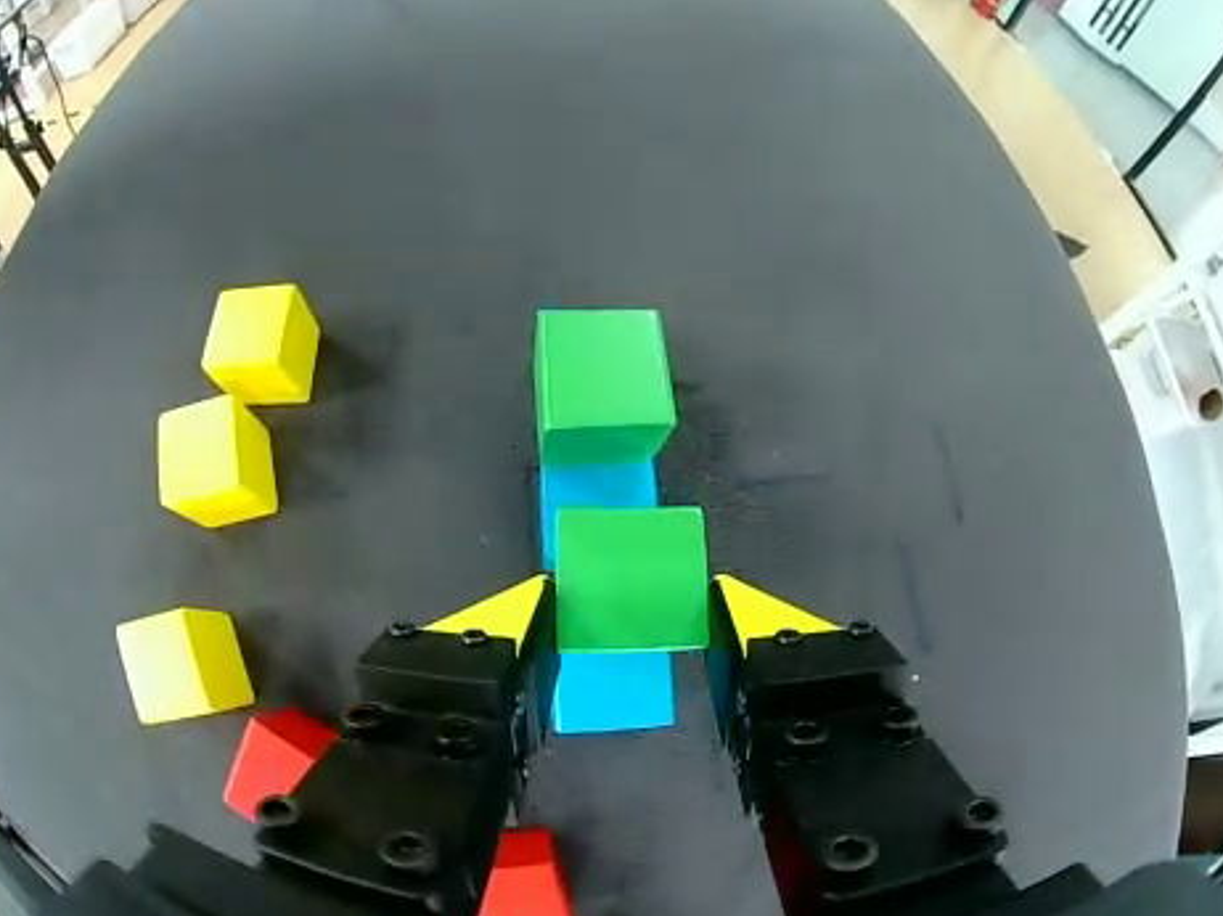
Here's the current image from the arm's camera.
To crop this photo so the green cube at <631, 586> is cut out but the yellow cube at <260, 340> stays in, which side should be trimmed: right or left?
Right.
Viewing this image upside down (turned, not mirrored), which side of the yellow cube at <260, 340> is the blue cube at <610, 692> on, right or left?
Left.
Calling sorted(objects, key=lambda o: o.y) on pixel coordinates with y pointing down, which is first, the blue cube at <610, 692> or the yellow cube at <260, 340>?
The yellow cube.
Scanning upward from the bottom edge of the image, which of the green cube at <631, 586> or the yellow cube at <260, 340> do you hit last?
The yellow cube.
